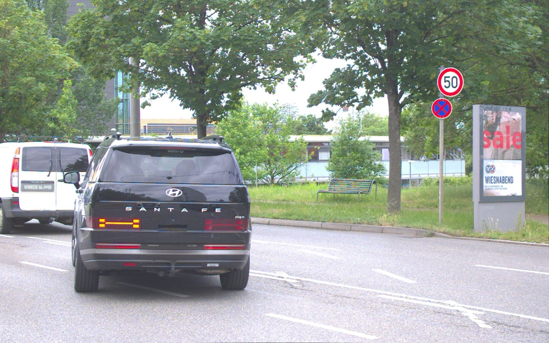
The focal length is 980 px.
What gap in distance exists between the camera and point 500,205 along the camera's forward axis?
1963cm

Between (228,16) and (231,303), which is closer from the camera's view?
(231,303)

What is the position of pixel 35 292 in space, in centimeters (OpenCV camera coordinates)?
(-264, 138, 1091)

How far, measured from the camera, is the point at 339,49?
23898 mm

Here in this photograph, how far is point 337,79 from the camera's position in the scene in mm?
24394

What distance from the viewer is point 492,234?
1948cm

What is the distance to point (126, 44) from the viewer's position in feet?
87.0

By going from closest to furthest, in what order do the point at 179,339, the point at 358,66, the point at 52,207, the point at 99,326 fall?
1. the point at 179,339
2. the point at 99,326
3. the point at 52,207
4. the point at 358,66

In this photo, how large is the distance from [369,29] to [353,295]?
11.8 m

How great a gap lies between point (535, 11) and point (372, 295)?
13.8 meters

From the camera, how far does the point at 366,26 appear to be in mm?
20897

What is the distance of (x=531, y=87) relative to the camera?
3046 cm

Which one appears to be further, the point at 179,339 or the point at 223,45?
the point at 223,45

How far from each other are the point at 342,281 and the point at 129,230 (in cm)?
373

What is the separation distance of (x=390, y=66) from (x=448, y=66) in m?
1.64

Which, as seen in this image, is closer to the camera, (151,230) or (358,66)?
(151,230)

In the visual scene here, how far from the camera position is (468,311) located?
9991 mm

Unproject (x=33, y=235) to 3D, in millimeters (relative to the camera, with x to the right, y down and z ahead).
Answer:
(-4908, 1370, 20056)

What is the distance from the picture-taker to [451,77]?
20.0 m

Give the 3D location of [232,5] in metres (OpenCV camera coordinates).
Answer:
(-1.06, -4.25, 25.78)

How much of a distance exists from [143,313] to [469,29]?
14551 millimetres

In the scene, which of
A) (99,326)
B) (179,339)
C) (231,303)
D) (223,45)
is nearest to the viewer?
(179,339)

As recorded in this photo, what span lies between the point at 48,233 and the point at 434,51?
9220 mm
